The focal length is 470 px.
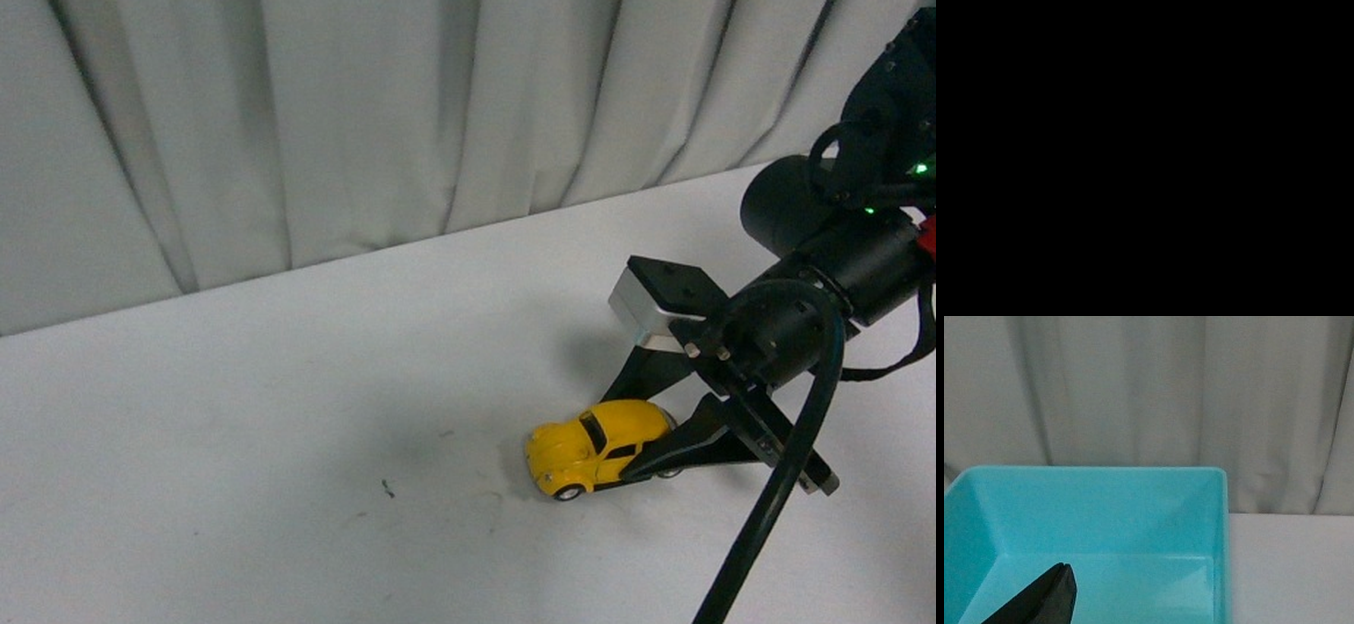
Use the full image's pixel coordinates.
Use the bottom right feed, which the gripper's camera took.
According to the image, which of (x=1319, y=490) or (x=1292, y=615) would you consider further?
(x=1319, y=490)

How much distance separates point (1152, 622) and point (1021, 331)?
0.281m

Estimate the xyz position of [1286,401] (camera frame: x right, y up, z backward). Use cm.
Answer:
(13.1, 6.6, -43.0)

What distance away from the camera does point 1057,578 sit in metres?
0.095

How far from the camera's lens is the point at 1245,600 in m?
0.420

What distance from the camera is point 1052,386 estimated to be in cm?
46.2

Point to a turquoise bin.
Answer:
(1090, 488)

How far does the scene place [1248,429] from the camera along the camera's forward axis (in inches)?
17.86

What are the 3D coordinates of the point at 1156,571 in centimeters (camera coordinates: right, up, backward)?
(0.8, -9.9, -45.9)

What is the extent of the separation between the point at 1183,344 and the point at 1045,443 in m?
0.178

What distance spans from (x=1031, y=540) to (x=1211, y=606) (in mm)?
192

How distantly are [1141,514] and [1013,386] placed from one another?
16.8 cm

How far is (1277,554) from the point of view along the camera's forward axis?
0.467 metres

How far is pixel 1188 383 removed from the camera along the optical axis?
442 mm

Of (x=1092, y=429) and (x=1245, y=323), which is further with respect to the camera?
(x=1092, y=429)

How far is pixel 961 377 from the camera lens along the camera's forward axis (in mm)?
454

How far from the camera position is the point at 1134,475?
1.399 ft

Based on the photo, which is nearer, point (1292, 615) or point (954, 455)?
point (1292, 615)
